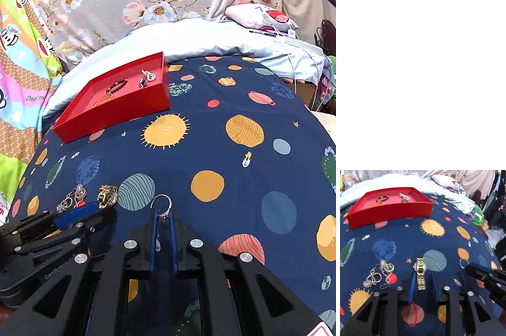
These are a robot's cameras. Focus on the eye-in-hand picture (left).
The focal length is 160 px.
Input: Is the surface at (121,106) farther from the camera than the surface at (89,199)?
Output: Yep
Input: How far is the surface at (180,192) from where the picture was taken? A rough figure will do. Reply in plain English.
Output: Looking through the camera, the surface at (180,192) is about 164 millimetres away.
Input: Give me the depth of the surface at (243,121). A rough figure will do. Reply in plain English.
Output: The estimated depth of the surface at (243,121) from the camera is 194 millimetres.
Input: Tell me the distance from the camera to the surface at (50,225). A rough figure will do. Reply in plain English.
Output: Looking through the camera, the surface at (50,225) is about 130 millimetres away.
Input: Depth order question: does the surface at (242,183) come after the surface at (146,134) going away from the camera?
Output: Nope
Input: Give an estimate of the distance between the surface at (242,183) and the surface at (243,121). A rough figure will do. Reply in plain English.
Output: The actual distance between the surface at (242,183) and the surface at (243,121) is close to 94 millimetres.
